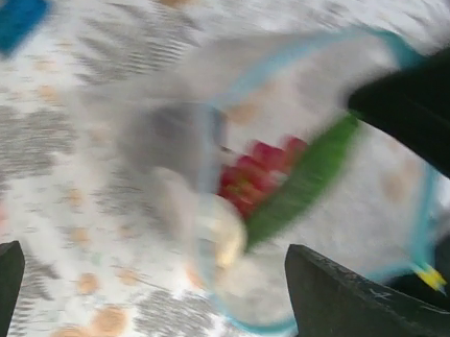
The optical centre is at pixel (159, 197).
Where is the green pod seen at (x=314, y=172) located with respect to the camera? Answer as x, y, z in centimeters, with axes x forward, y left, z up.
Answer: [25.4, -8.8, 1.4]
